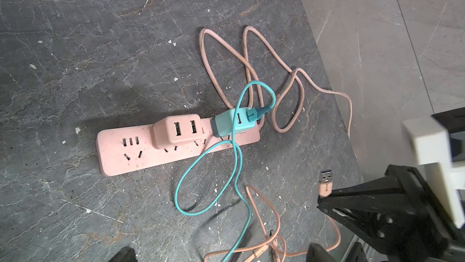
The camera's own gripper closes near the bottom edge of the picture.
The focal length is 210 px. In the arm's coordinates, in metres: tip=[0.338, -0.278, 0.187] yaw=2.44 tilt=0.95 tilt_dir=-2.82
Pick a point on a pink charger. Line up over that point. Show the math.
Pink charger: pixel (177, 131)
Going straight down, the gripper lands at: (129, 231)
Offset right in the image: about 0.017 m
Offset up in the image: about 0.090 m
Image right, in the arm's axes = (cos(yaw), sin(yaw)) = (cos(2.44), sin(2.44)) = (-0.764, 0.645)
Image up, in the arm's axes = (-sin(yaw), cos(yaw)) = (-0.645, -0.764)
Move = offset right * image right + offset up * image up = 0.017 * (-0.764, 0.645) + 0.090 * (-0.645, -0.764) = (-0.071, -0.058) m
Target = tip + move = (0.338, -0.278) + (-0.071, -0.058) = (0.267, -0.336) m
Length of the move = sqrt((-0.071)^2 + (-0.058)^2) = 0.092 m
Lined up before moving (within 0.02 m)? 0.092 >= 0.02, so no
